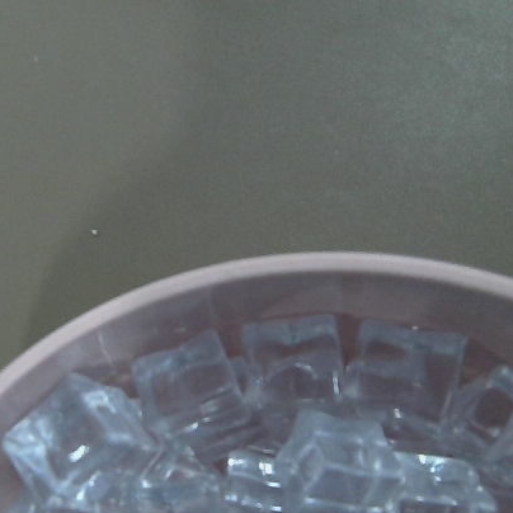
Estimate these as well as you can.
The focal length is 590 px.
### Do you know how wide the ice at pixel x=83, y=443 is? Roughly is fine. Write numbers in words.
Four centimetres.

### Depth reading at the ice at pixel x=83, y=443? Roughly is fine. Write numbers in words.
Seventeen centimetres.

